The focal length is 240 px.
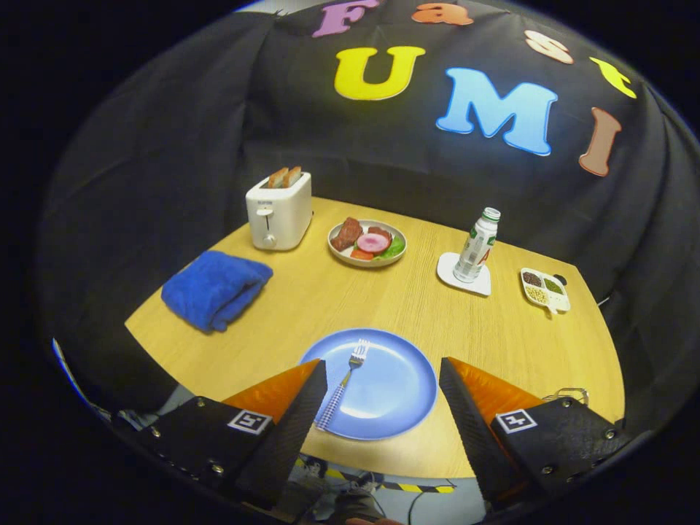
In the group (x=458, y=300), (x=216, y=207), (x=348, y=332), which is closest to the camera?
(x=348, y=332)

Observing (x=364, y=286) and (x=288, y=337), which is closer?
(x=288, y=337)

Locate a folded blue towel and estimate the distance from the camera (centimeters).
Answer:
[215, 288], 34.8 centimeters

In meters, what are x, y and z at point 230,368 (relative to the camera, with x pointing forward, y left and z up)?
(0.301, 0.201, -0.189)

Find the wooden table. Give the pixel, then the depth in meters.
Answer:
(512,343), 0.334 meters

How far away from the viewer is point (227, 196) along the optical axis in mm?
809

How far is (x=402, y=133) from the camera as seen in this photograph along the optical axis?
1.805 feet

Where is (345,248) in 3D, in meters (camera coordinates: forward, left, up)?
(0.547, 0.010, 0.038)

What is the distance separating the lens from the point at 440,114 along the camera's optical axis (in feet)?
1.54

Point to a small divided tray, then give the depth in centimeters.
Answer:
[545, 289], 43.5 centimeters

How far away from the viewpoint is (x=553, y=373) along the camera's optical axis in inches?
9.94

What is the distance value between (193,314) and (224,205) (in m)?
0.65

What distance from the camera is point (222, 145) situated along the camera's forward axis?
0.66m

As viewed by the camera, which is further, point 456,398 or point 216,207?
point 216,207

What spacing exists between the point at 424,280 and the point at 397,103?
1.815 feet

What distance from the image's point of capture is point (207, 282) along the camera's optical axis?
1.163ft

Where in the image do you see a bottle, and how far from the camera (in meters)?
[477,245], 0.420 meters

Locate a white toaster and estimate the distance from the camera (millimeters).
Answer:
[278, 213], 462 millimeters

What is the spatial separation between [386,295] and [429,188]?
0.40 m

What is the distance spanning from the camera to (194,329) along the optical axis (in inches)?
13.71

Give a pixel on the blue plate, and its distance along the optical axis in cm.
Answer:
[392, 394], 27.5 cm

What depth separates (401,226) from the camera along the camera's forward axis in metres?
0.68

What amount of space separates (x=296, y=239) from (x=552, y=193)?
0.72m
